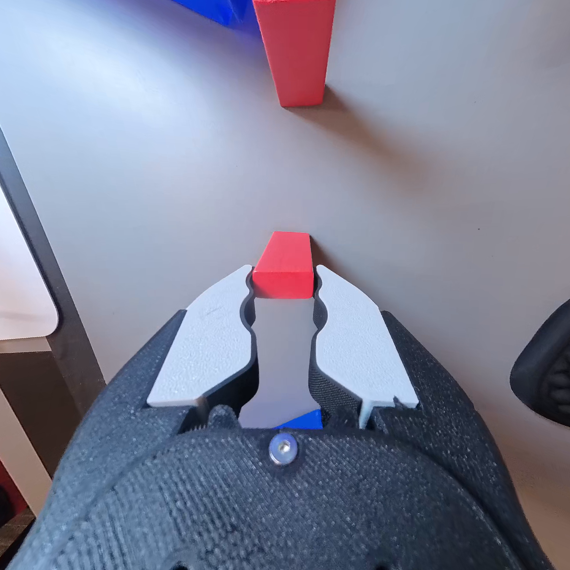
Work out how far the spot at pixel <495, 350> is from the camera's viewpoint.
Approx. 21.2 cm.
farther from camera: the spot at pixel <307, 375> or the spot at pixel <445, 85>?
The spot at pixel <307, 375>.
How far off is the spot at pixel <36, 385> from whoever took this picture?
Approx. 27.5 cm.
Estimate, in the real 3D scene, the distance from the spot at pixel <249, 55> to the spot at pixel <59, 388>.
Approx. 37.6 cm.
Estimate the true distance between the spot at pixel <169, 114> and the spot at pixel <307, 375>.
Approx. 25.1 cm.
